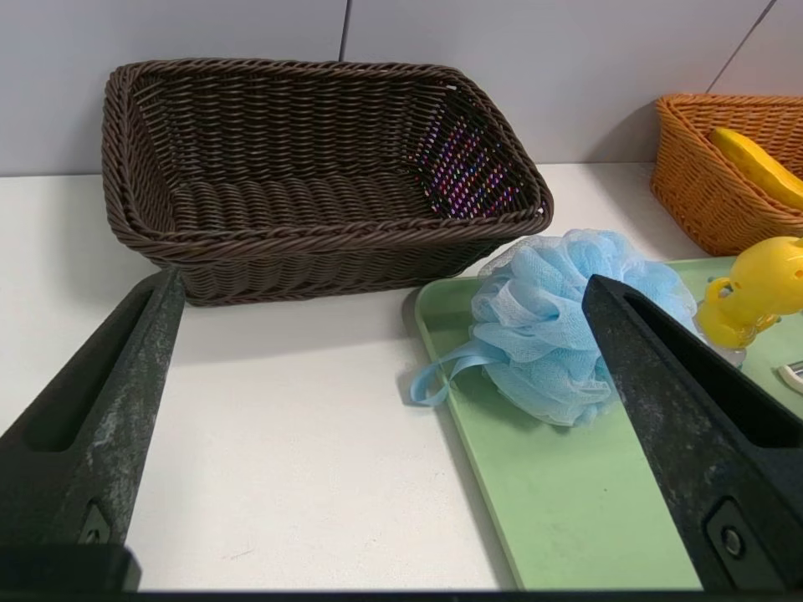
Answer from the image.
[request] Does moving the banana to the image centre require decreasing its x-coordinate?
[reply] Yes
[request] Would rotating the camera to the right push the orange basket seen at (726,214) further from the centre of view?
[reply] No
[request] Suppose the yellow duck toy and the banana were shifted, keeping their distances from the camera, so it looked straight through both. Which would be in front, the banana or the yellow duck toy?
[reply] The yellow duck toy
